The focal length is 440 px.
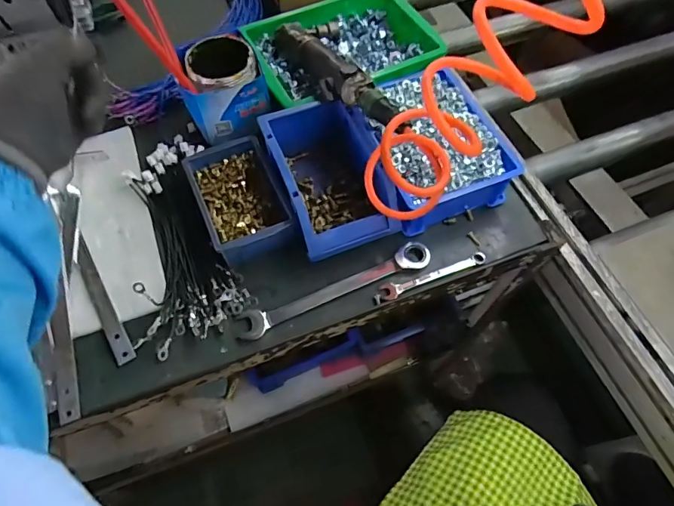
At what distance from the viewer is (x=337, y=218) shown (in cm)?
53.5

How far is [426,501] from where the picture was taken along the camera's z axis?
19.41 inches

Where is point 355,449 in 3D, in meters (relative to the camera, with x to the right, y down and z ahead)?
(0.050, 0.522, 1.174)

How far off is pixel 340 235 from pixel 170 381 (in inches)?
9.19

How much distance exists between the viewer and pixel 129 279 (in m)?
0.50

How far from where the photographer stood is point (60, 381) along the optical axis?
1.431ft

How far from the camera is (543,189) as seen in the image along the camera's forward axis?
58.4 centimetres

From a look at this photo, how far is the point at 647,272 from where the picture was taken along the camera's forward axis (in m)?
0.52

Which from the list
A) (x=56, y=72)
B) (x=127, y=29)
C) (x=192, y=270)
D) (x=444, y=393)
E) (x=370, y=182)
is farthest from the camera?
(x=444, y=393)

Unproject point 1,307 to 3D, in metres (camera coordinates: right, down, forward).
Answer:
(-0.203, 0.033, 0.267)

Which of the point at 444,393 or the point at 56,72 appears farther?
the point at 444,393

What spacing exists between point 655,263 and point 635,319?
0.09 metres

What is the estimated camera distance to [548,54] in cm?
137.1

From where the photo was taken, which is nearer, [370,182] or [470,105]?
[370,182]

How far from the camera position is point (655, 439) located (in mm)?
485

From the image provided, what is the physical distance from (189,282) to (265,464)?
76.9 cm

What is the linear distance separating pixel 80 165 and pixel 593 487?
1239 mm

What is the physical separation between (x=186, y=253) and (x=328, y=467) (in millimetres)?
853

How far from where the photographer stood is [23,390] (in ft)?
0.91

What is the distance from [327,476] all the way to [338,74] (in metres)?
0.99

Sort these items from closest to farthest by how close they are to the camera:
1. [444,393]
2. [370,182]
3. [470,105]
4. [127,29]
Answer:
1. [370,182]
2. [470,105]
3. [127,29]
4. [444,393]

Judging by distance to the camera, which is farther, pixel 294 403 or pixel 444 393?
pixel 444 393

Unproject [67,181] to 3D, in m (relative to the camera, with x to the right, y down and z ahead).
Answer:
(-0.340, -0.090, 0.558)
